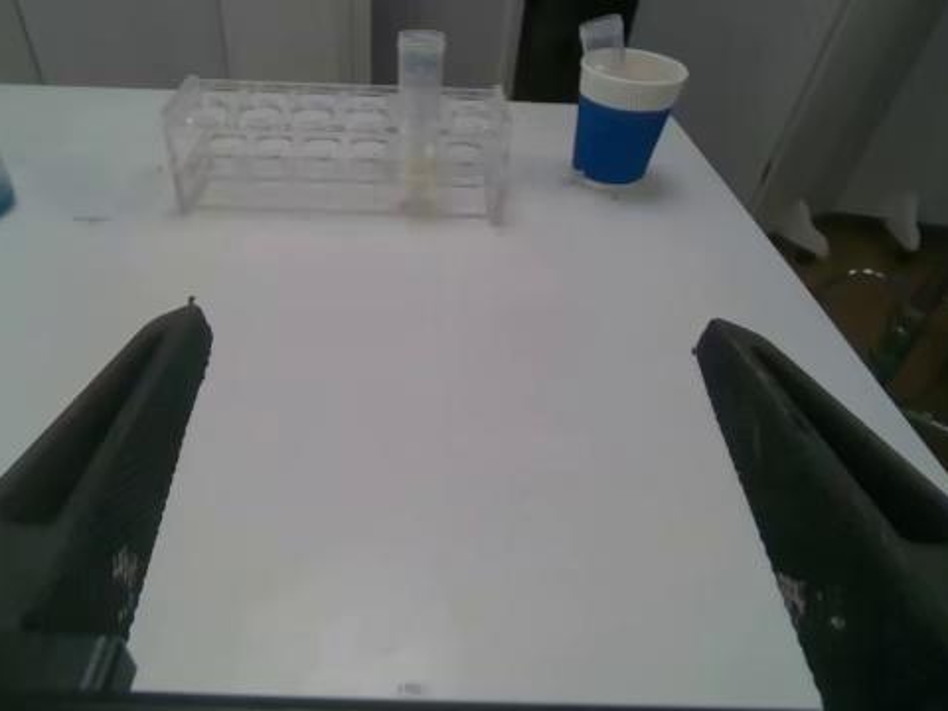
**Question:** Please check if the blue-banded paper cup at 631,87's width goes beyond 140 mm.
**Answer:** No

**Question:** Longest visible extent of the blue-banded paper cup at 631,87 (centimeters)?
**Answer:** I'd guess 10 cm.

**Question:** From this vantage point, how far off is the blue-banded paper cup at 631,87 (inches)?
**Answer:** 18 in, roughly.

